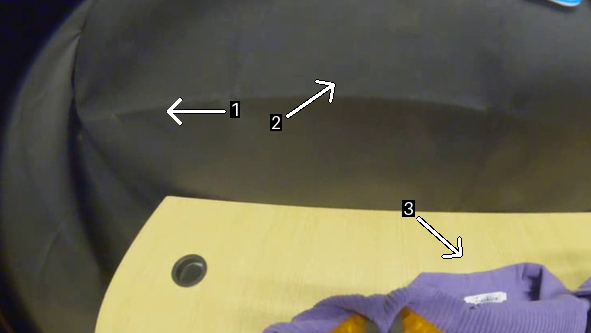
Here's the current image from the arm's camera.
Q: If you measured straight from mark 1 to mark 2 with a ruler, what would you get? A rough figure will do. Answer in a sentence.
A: A straight line from mark 1 to mark 2 would be 277 mm long.
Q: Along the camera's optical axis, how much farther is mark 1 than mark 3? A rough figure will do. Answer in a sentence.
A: Relative to mark 3, mark 1 is further back by 128 mm.
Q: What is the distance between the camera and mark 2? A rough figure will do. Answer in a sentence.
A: Mark 2 lies at roughly 293 mm from the camera.
